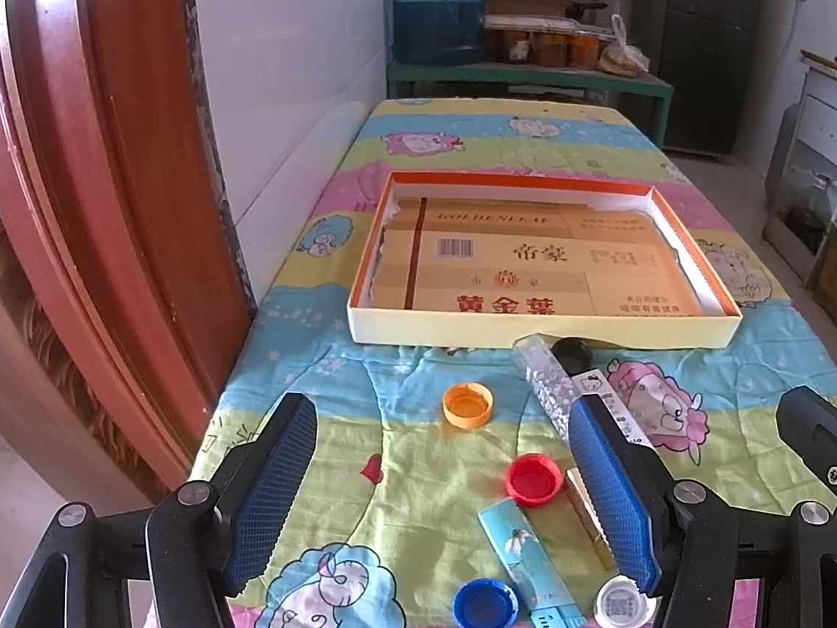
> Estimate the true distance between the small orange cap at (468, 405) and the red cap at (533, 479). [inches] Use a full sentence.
The red cap at (533, 479) lies at a distance from the small orange cap at (468, 405) of about 2.6 inches.
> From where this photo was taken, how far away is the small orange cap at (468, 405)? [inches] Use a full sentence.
The z-distance from the camera to the small orange cap at (468, 405) is 11.1 inches.
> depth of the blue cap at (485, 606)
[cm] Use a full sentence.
The camera is separated from the blue cap at (485, 606) by 18.0 centimetres.
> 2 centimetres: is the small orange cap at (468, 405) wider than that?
yep
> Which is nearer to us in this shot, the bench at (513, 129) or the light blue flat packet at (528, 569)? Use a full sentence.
Of the bench at (513, 129) and the light blue flat packet at (528, 569), the lower depth value goes to the light blue flat packet.
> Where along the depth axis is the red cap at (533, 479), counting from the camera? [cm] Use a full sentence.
From the lens, the red cap at (533, 479) is about 24.0 centimetres away.
